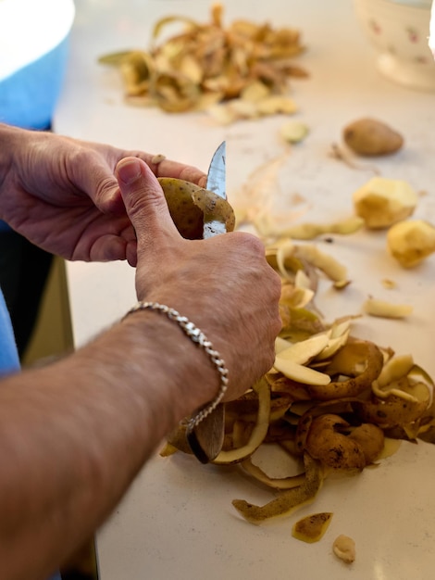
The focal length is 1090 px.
**I want to know how far the unpeeled potato near [194, 207] is from the camera. Tell me briefly.**
About 784 millimeters from the camera.

**The paring knife, length end to end? Answer in a sentence.**
It comes to about 203 millimeters.

**How wide should I open the fingers to get around the silver chain bracelet? Answer in a sentence.**
My estimate is 7 millimeters.

**Sanity check: how long is the silver chain bracelet really? Tell me briefly.**
66 millimeters or so.

**What distance separates the silver chain bracelet from the camera? Tell me briefly.**
Roughly 632 millimeters from the viewpoint.

